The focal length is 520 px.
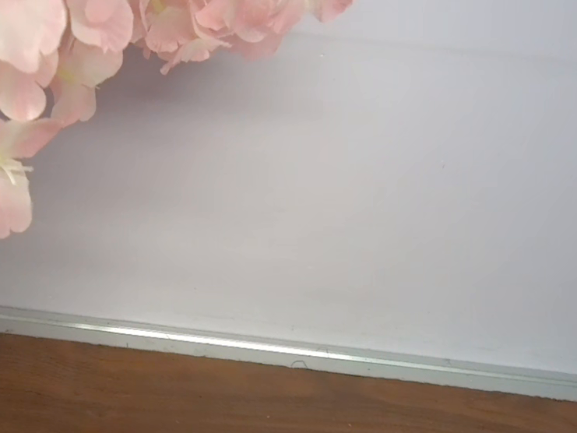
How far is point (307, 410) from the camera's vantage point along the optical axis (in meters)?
0.503

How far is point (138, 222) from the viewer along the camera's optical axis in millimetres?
463

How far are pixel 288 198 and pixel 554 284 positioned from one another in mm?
266

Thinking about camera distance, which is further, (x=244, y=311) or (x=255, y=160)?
(x=244, y=311)

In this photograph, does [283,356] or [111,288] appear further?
[283,356]

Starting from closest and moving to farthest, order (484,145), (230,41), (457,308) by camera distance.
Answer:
(230,41) < (484,145) < (457,308)

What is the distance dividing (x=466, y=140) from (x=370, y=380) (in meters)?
0.231

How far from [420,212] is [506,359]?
211 mm

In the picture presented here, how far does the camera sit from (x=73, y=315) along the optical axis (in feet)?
1.656

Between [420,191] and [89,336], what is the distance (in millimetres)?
332

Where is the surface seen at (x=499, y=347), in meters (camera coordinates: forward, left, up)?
(0.601, -0.204, -0.129)

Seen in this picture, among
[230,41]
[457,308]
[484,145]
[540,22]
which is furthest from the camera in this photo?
[457,308]

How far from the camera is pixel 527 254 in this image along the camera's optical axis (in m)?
0.540

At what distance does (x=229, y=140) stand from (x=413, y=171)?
6.05 inches

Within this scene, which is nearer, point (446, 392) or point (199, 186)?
point (199, 186)

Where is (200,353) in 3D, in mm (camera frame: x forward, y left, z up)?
(524, 91, -133)

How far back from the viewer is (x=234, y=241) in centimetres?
48.8

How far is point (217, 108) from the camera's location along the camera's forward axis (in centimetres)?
42.2

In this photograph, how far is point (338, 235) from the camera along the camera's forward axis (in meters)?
0.502

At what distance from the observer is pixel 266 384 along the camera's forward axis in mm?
516

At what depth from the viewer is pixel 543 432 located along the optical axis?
55.3 cm

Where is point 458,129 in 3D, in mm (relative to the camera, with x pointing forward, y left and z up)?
(464, -122, 59)

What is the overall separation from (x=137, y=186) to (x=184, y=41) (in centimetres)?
23.3
